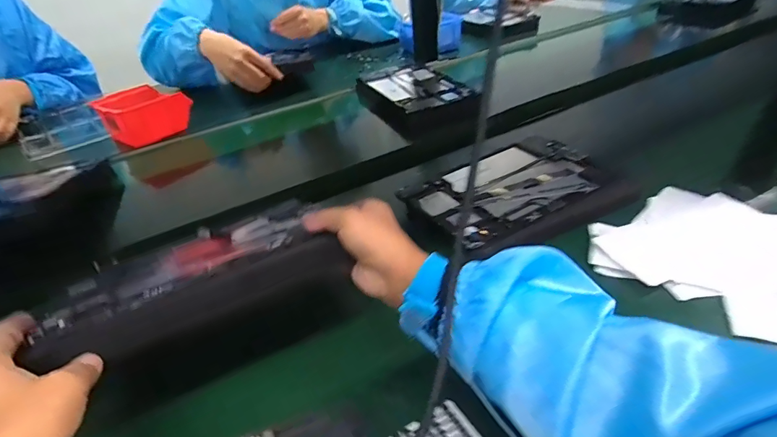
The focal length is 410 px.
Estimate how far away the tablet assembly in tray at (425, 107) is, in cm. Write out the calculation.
Endpoints: (370, 112), (470, 87)
Physical size ≈ 19.6 cm
Size in pixels = sqrt((470 - 370)^2 + (112 - 87)^2) = 103 px
Distance from the camera = focal length * physical size / size in pixels = 410 * 19.6 / 103 = 78.0 cm
